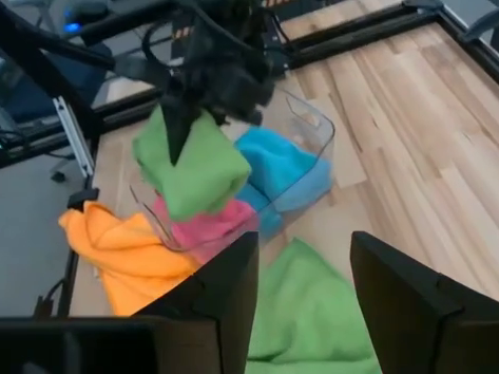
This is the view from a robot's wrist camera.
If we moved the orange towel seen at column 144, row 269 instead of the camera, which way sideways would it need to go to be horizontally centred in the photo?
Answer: right
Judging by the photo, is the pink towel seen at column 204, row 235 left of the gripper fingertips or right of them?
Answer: left
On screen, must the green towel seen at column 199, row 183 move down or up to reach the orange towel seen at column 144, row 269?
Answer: down
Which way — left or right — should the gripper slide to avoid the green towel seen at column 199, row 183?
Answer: right
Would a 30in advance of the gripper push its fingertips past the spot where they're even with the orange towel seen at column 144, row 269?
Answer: yes
